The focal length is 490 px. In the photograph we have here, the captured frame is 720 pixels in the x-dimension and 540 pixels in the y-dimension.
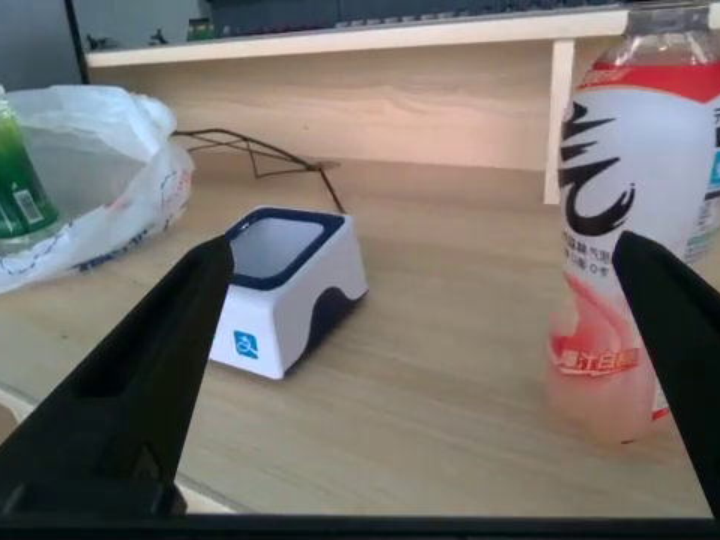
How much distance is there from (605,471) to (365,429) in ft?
0.378

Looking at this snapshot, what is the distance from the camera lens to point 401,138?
624 millimetres

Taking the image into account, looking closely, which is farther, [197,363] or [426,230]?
[426,230]

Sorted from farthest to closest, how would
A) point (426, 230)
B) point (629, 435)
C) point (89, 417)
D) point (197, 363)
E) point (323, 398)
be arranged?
point (426, 230) → point (323, 398) → point (629, 435) → point (197, 363) → point (89, 417)

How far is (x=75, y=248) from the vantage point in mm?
456

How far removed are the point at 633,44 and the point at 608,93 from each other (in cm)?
1.8

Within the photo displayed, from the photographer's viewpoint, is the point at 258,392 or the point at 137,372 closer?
the point at 137,372

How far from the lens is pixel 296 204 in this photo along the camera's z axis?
21.74 inches

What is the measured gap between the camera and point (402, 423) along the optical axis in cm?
25.4

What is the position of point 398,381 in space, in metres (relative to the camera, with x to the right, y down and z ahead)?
(0.022, 0.064, 0.281)

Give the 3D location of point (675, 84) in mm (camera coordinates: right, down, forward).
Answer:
(100, -59, 147)

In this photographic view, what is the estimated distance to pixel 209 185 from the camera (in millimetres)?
661

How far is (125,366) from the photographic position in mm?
84

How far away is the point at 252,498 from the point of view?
9.08 inches

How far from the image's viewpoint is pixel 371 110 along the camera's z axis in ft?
2.058

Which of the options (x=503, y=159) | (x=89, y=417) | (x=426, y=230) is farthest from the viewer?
(x=503, y=159)

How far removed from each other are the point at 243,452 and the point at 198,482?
2.4 centimetres

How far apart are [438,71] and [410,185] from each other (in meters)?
0.136

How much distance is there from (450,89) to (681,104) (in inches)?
17.31

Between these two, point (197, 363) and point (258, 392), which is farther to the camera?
point (258, 392)

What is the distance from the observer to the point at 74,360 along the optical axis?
0.349 metres

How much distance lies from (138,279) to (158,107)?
8.41 inches

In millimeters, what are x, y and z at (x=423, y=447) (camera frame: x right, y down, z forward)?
(32, 87, 239)
